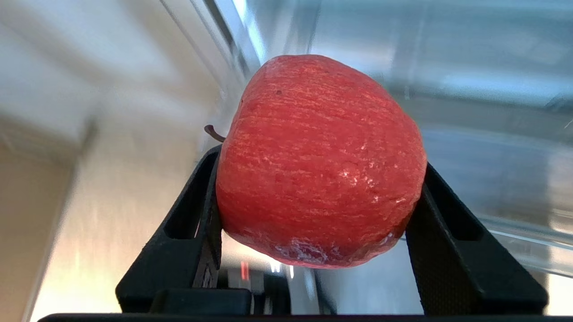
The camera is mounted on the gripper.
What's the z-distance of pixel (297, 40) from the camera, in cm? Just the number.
47
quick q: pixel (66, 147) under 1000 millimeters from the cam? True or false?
false
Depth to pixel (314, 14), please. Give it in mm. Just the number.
426
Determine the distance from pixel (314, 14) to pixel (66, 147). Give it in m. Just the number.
1.43
